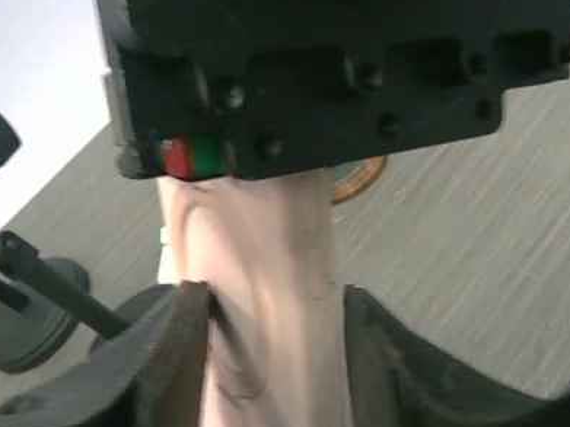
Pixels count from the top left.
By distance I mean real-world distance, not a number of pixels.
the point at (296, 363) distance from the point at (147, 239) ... 41.3 centimeters
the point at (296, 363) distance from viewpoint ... 11.6 centimeters
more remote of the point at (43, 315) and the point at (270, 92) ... The point at (43, 315)
